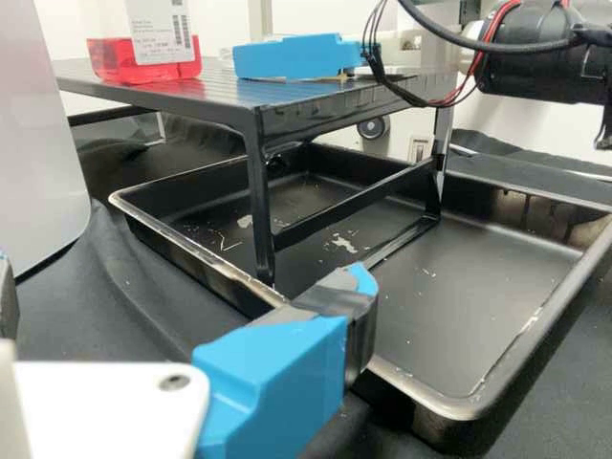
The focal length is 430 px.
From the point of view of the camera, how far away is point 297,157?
0.588 m

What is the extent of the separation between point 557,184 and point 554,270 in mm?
196

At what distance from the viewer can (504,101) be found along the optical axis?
0.674 meters

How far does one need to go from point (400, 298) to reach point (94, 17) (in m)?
0.328

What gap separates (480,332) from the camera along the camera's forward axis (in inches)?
11.76

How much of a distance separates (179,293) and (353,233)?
18.1cm

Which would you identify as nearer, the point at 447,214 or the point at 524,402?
the point at 524,402

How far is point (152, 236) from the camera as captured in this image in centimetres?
39.3

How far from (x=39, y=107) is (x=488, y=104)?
2.029ft

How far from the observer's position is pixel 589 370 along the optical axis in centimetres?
26.6

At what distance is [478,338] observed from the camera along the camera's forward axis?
11.58 inches

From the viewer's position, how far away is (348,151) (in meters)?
0.549

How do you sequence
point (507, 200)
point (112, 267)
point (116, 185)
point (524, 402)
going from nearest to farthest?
1. point (524, 402)
2. point (112, 267)
3. point (507, 200)
4. point (116, 185)

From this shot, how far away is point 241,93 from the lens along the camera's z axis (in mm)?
282

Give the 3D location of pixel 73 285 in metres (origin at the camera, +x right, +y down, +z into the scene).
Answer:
(-0.193, 0.046, 0.361)

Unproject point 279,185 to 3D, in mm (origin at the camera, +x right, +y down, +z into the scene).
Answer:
(-32, -60, 566)

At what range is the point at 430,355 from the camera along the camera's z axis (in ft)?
0.920

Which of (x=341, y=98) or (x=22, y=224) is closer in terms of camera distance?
(x=341, y=98)

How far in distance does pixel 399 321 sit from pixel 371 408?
0.270ft

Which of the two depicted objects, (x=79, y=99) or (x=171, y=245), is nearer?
(x=171, y=245)

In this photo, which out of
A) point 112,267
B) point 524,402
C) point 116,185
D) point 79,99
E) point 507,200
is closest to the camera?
point 524,402

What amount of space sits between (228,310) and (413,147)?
0.375 m

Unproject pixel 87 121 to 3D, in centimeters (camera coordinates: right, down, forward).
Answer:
(-35.7, -17.9, 71.2)
